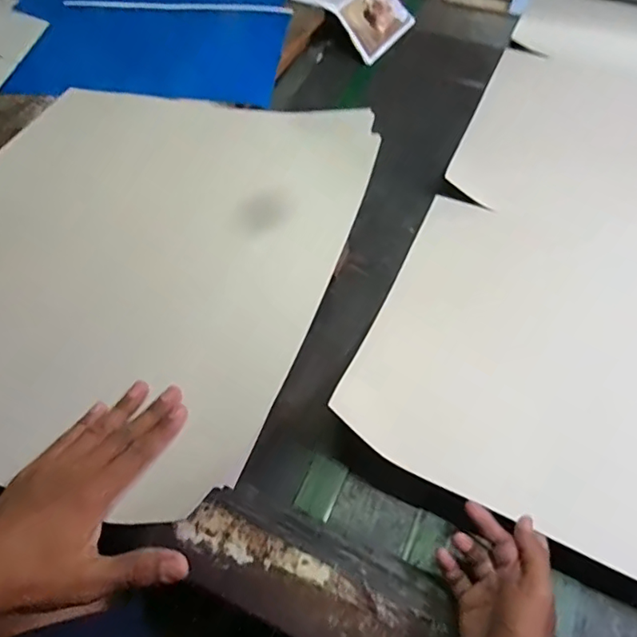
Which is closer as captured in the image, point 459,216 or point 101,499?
point 101,499

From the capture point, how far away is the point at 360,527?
0.558m

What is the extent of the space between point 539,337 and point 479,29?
729mm

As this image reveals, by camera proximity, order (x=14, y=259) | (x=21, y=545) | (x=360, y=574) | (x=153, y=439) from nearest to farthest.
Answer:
(x=21, y=545)
(x=153, y=439)
(x=360, y=574)
(x=14, y=259)

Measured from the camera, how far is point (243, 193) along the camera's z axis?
65.6 centimetres

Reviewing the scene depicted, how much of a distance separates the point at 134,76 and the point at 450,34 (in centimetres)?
64.4

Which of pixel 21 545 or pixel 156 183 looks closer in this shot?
pixel 21 545

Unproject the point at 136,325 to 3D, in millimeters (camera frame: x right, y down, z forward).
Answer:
(-227, 8, 661)

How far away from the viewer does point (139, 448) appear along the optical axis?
1.300 feet

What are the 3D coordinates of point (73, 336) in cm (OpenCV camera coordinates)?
(-29.1, 2.0, 63.0)

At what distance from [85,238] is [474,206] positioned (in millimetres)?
548

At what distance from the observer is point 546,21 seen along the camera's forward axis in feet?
3.568

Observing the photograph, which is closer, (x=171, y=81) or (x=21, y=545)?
(x=21, y=545)

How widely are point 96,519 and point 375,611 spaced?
277 mm

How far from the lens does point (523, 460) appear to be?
59.8 centimetres

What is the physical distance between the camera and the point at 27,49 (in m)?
0.933

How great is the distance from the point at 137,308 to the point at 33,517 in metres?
0.345

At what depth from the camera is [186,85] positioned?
1.052 m

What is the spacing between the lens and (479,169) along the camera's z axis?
0.827 metres

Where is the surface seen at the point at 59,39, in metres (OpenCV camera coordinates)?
(-0.479, -0.516, 0.959)

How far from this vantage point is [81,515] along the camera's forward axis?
356 mm

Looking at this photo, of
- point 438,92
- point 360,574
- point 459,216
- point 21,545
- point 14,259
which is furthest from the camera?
point 438,92

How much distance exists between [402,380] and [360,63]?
0.673m
